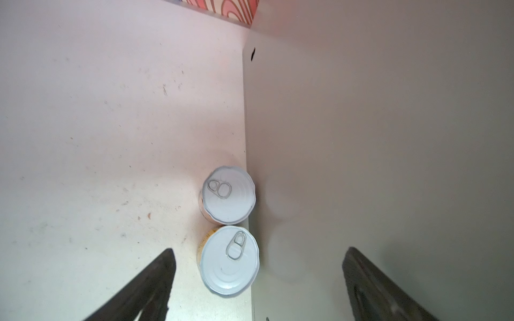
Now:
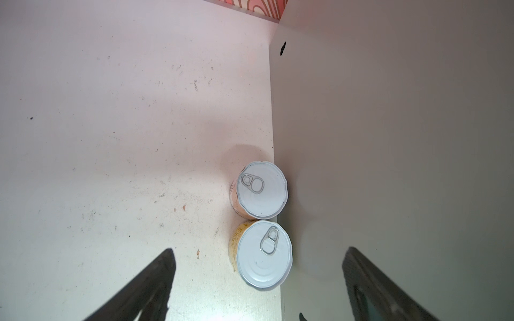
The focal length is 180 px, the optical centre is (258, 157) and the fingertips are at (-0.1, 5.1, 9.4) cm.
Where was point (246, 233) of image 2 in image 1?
[211, 239]
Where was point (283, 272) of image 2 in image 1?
[250, 277]
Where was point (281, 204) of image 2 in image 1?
[249, 208]
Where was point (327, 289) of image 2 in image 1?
[298, 292]
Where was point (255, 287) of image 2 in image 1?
[220, 295]
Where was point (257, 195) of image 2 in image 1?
[223, 200]
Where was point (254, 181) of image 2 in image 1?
[221, 186]
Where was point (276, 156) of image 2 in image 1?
[248, 161]
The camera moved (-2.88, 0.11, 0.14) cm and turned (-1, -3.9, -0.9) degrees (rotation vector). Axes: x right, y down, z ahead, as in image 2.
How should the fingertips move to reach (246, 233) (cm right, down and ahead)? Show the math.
In image 1: (211, 239)
Lens distortion: small
Without the rotation = (211, 239) rotated by (1, 3.9, 0.9) degrees = (223, 233)
Shift in x = 223 - 246 = -23 px
Pixels from centre = 223 - 258 = -35 px
Depth = (focal length · move right - pixels from centre · move ahead) / shift = (180 · (-2.88) - (-35) · 0.14) / (-23) = (-518.4 - (-4.9)) / (-23) = -513.5 / (-23) = 22.3 cm
Right of the camera ≈ -1.6 cm
Down from the camera ≈ 8.8 cm
Offset = (right, down, depth) - fingertips = (-1.6, 8.8, 22.3) - (-0.1, 5.1, 9.4) = (-1.5, 3.7, 12.9) cm
Is that point where the fingertips would close? no
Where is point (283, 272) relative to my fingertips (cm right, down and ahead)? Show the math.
In image 1: (250, 277)
Lens distortion: small
Without the rotation = (250, 277) rotated by (1, 3.9, 0.9) degrees = (260, 272)
Shift in x = 260 - 283 = -23 px
Pixels from centre = 260 - 258 = 2 px
Depth = (focal length · move right - pixels from centre · move ahead) / shift = (180 · (-2.88) - 2 · 0.14) / (-23) = (-518.4 - 0.28) / (-23) = -518.68 / (-23) = 22.6 cm
Right of the camera ≈ 3.1 cm
Down from the camera ≈ 13.5 cm
Offset = (right, down, depth) - fingertips = (3.1, 13.5, 22.6) - (-0.1, 5.1, 9.4) = (3.2, 8.4, 13.2) cm
Is that point where the fingertips would close? no
